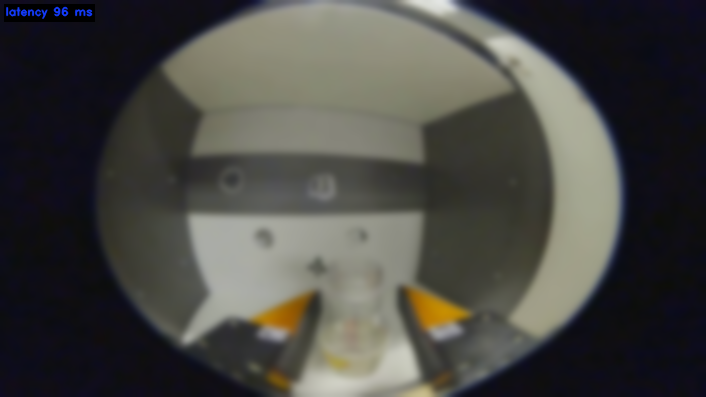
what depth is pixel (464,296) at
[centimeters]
Seen from the camera, pixel (464,296) lies at a depth of 23.7cm.
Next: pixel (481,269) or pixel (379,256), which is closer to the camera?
Of pixel (481,269) and pixel (379,256), the shallower in depth is pixel (481,269).
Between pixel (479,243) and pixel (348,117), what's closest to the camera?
Between pixel (348,117) and pixel (479,243), the nearer to the camera turns out to be pixel (479,243).
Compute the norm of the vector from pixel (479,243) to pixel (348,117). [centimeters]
A straight line from pixel (479,243) to pixel (348,117) would be 36.0cm long.
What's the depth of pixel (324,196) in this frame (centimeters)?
The scene depth at pixel (324,196) is 30.6cm.
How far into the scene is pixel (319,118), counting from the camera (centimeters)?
Pixel (319,118) sits 29.9cm from the camera.
